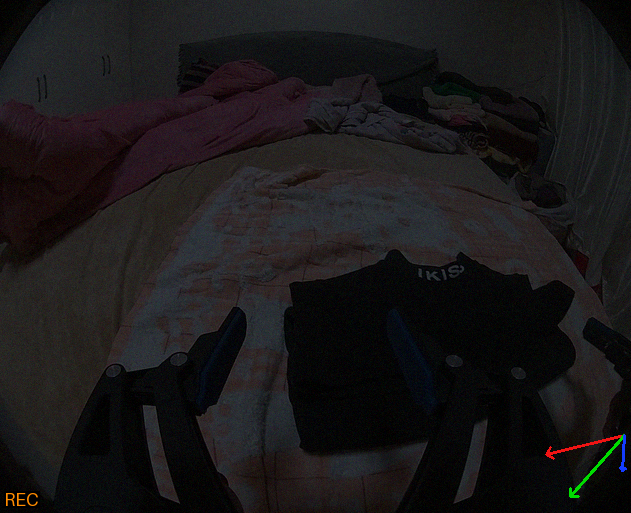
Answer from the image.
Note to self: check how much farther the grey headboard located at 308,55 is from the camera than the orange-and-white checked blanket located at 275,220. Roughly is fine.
About 101 centimeters
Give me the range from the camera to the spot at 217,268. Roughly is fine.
About 30 centimeters
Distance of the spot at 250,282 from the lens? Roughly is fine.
About 30 centimeters
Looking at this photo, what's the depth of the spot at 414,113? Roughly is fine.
About 144 centimeters
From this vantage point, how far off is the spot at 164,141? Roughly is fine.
About 59 centimeters
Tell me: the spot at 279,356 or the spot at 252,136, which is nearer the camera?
The spot at 279,356
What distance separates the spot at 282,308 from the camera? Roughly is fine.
About 28 centimeters
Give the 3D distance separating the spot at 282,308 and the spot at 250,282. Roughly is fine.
About 5 centimeters
